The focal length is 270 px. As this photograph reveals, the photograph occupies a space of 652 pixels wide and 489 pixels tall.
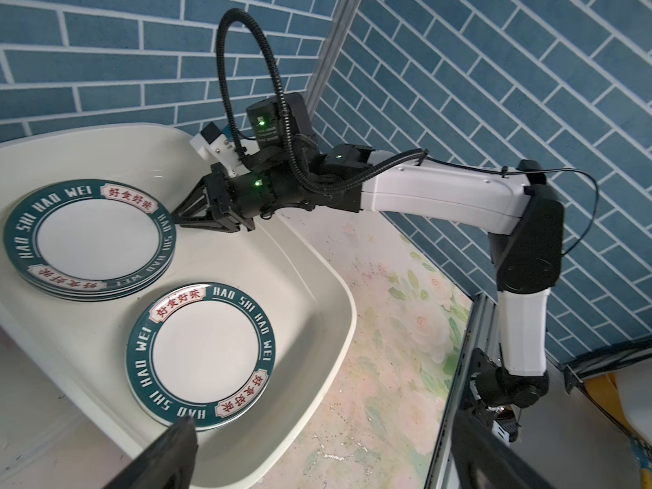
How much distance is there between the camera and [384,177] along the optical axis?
311 mm

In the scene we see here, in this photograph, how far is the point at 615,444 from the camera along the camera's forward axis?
675 millimetres

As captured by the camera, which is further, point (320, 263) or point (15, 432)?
point (320, 263)

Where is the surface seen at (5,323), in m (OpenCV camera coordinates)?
(-0.280, 0.064, 0.231)

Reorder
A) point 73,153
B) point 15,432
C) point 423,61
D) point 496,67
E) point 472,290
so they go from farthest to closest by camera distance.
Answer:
point 472,290 → point 423,61 → point 496,67 → point 73,153 → point 15,432

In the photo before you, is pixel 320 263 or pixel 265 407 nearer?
pixel 265 407

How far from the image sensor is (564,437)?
0.605 m

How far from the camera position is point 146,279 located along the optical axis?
36.5 cm

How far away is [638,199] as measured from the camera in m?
0.561

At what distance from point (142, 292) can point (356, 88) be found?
2.288 ft

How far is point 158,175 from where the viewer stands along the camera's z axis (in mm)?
486

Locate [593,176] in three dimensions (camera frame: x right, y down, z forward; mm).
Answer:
(550, -129, 585)

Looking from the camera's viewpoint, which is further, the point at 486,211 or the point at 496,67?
the point at 496,67

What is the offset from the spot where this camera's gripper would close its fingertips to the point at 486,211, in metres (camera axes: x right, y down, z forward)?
(0.173, -0.090, 0.208)

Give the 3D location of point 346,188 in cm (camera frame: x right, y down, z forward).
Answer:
(2.3, -5.7, 32.0)

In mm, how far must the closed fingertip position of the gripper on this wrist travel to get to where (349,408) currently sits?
383

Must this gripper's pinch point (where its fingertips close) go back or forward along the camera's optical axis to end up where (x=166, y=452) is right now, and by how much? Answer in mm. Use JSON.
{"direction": "back", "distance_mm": 20}

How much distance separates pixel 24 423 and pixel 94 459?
0.075 m

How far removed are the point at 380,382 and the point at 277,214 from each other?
328 millimetres

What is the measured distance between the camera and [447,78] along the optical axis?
66.2 centimetres

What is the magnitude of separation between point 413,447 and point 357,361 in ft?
0.506

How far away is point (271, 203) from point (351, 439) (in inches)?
13.53

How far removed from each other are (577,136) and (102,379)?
88.0cm

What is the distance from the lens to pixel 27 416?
262 millimetres

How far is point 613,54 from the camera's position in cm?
51.8

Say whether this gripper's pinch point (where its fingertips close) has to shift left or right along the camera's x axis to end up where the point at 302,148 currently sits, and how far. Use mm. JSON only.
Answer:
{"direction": "left", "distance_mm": 26}

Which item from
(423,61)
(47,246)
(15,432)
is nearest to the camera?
(15,432)
